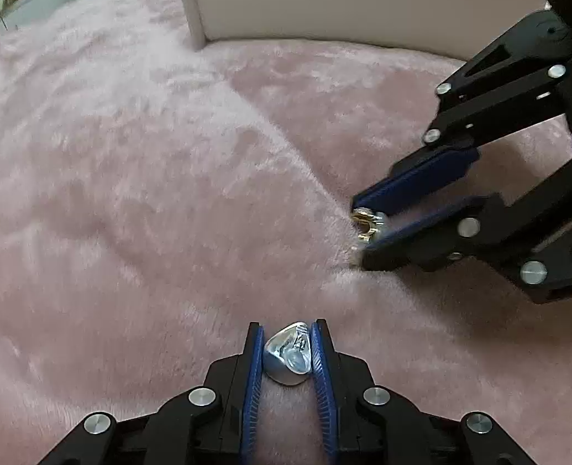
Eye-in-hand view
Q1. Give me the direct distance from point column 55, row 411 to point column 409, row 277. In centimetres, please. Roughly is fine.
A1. 14

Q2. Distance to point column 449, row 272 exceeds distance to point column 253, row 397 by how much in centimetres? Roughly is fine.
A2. 4

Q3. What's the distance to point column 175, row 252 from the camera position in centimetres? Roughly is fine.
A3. 12

